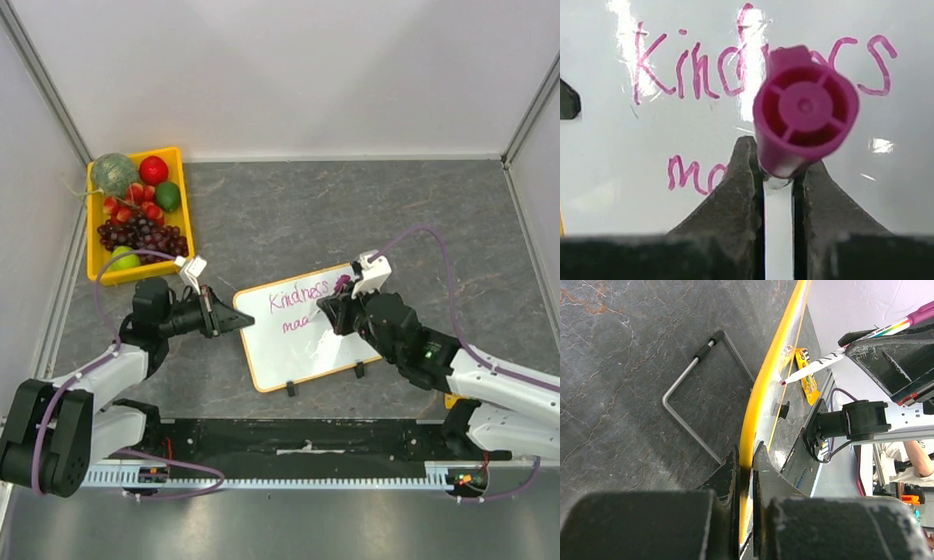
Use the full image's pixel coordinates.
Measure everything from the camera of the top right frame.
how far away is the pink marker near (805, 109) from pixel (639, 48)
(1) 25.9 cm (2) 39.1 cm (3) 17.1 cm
3

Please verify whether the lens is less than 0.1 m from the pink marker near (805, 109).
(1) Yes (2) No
1

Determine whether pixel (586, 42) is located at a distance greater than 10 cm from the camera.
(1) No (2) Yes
2

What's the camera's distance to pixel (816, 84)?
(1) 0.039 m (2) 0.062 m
2

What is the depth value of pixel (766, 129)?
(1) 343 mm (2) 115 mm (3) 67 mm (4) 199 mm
3

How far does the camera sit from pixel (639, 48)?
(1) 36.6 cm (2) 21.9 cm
2

